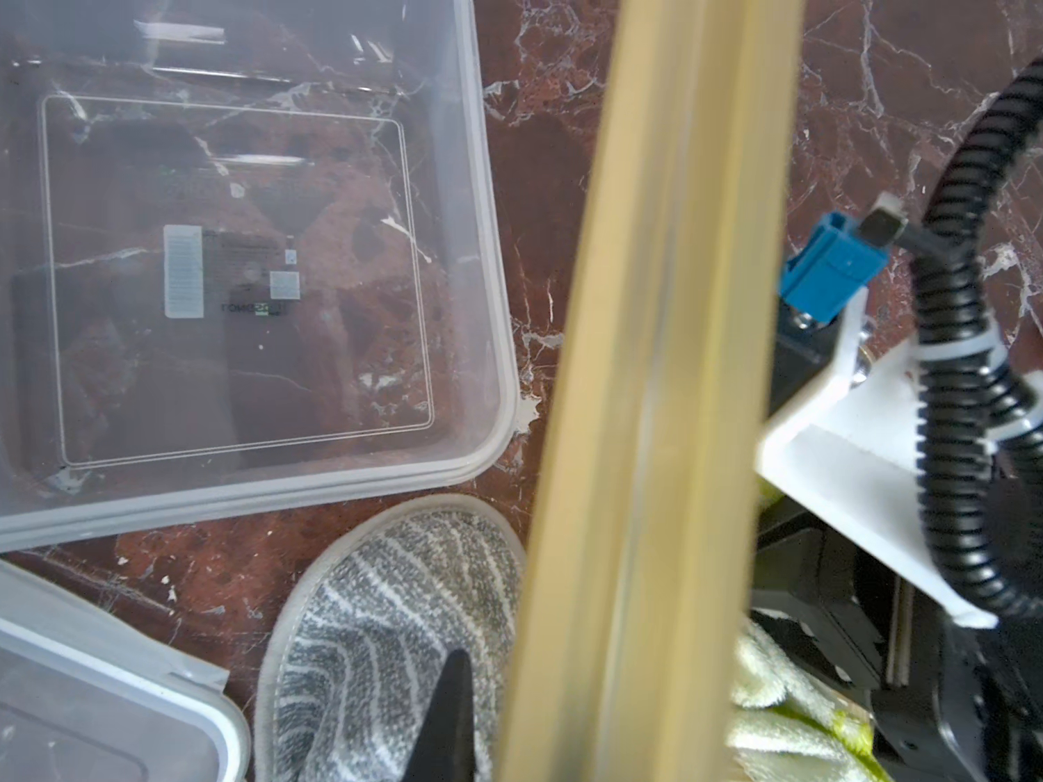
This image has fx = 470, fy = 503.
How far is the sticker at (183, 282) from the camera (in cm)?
17.9
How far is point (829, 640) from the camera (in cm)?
13.0
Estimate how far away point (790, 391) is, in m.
0.104
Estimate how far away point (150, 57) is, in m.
0.188
